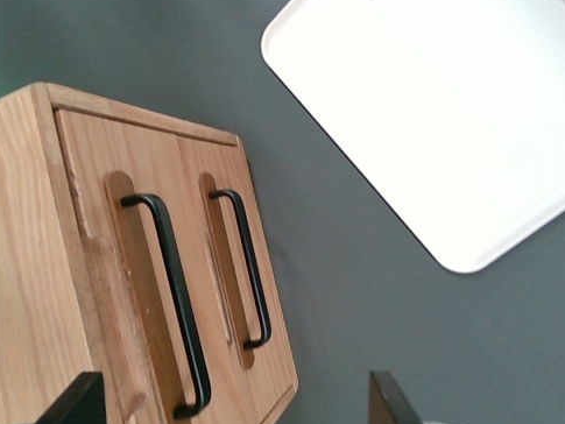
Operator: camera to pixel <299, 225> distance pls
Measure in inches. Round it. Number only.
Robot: 23
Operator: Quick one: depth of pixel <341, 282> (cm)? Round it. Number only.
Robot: 56
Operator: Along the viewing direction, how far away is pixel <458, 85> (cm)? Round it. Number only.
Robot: 50
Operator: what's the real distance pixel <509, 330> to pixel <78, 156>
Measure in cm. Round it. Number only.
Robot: 47
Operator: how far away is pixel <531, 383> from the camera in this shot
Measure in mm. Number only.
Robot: 496
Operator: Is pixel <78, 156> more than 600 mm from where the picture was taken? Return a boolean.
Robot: False
